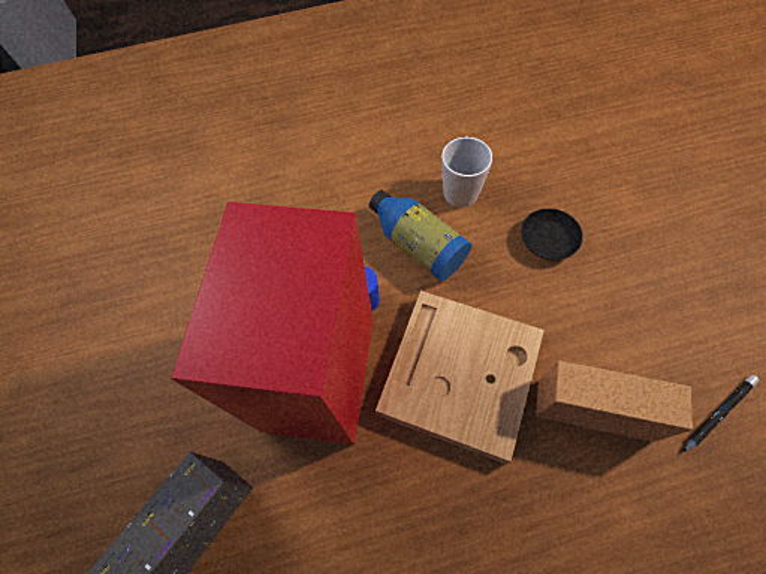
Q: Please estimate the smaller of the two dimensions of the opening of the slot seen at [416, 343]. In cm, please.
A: 2 cm
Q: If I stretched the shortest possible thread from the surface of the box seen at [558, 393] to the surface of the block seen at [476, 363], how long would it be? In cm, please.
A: 1 cm
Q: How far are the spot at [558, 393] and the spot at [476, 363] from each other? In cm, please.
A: 10 cm
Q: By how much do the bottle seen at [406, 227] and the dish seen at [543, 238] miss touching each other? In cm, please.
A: 7 cm
